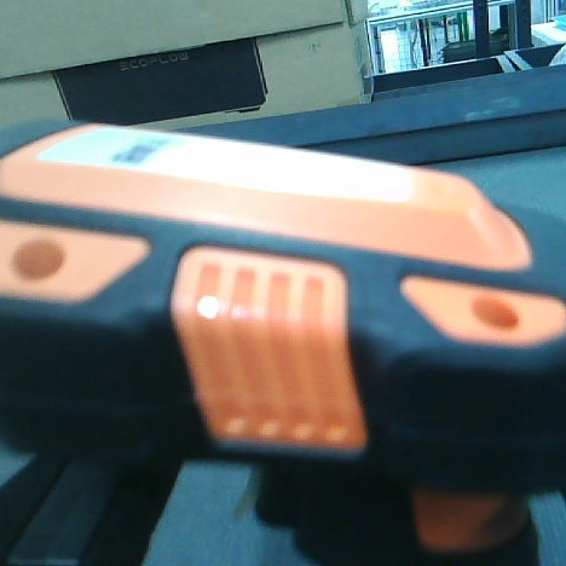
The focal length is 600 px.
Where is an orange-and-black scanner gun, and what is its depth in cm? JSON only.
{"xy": [379, 335], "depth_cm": 6.1}
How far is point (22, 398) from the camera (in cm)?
6.2
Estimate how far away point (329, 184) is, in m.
0.078
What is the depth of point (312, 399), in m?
0.068
